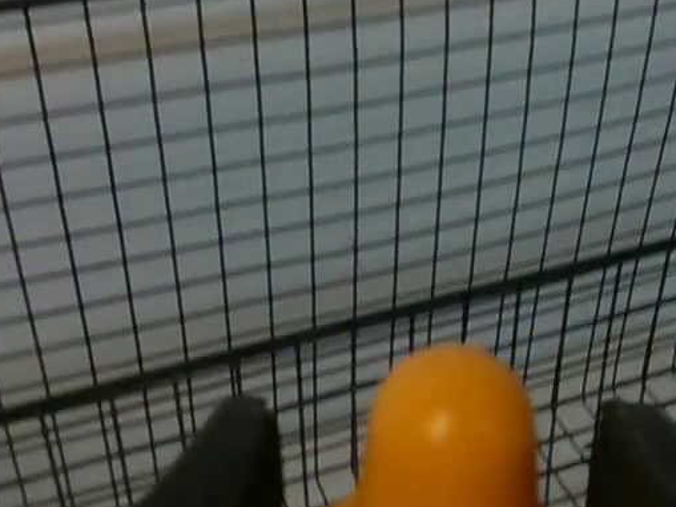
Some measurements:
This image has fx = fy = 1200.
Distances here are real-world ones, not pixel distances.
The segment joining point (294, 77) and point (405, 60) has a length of 3.7 cm.
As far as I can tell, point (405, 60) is 37.5 cm from the camera.
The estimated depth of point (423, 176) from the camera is 40.6 cm.
